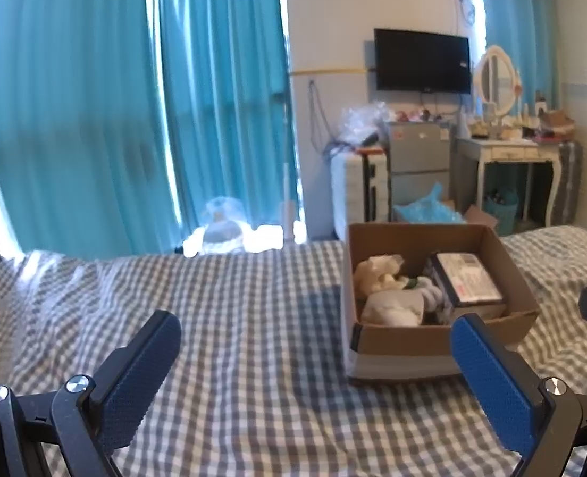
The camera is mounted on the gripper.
In the comparison between the spot at pixel (93, 228) and the spot at pixel (531, 35), the closer to the camera is the spot at pixel (93, 228).
Subtracting the depth of the spot at pixel (410, 463) from that of the spot at pixel (247, 135) gives 1.87 meters.
The spot at pixel (93, 228) lies at a distance from the spot at pixel (531, 35) of about 3.07 meters.
The spot at pixel (199, 134) lies at roughly 2.10 meters from the camera.
Judging by eye, the spot at pixel (74, 233) is 1.12 meters from the camera.
From the viewpoint of this photo, the spot at pixel (287, 261) is 0.57 meters away.
